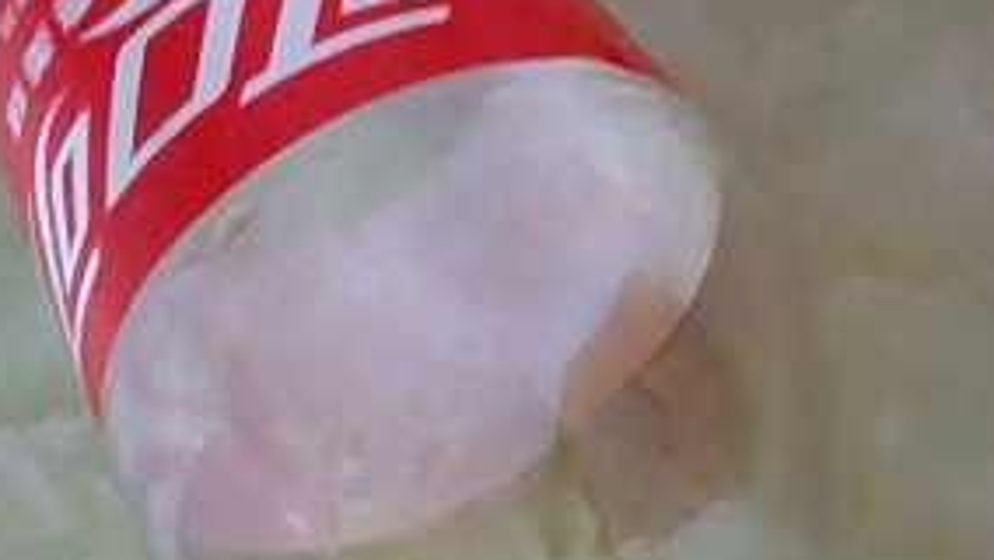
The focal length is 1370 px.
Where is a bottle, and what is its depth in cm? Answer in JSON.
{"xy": [435, 330], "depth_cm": 9.7}
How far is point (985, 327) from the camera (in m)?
0.134
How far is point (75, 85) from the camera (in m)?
0.115
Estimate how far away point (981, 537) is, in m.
0.128
